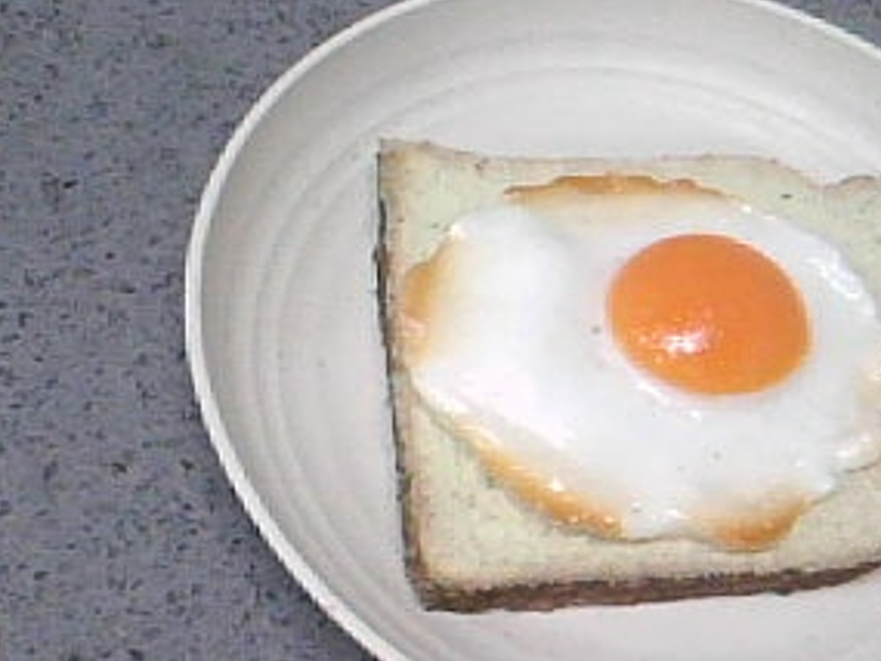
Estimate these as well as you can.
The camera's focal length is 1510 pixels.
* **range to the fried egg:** 30.4 cm
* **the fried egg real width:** 9.0 cm
